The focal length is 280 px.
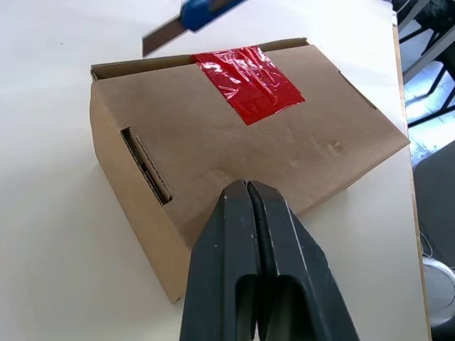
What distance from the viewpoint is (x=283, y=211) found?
7.4 cm

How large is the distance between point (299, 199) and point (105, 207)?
0.089 metres

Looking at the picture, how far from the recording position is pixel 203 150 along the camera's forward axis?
110 mm

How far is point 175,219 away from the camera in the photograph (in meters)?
0.091

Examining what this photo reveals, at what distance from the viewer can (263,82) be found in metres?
0.144

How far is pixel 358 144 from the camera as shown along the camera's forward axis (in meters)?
0.140

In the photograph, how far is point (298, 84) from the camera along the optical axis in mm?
153

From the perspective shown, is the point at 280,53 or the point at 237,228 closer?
the point at 237,228

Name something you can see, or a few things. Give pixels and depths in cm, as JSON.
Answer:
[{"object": "blue cutter", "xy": [202, 12], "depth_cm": 11.0}]

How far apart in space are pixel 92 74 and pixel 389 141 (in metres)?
0.146

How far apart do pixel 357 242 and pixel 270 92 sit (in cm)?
9.9

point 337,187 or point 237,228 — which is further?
point 337,187

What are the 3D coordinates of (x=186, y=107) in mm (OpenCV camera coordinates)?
(-17, -27, 119)

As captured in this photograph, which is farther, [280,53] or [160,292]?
[280,53]

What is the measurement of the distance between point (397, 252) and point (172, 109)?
152 millimetres

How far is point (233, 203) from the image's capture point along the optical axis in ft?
0.255

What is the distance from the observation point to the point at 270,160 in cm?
11.7

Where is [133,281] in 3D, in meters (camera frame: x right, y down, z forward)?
(-0.039, 0.046, 0.116)
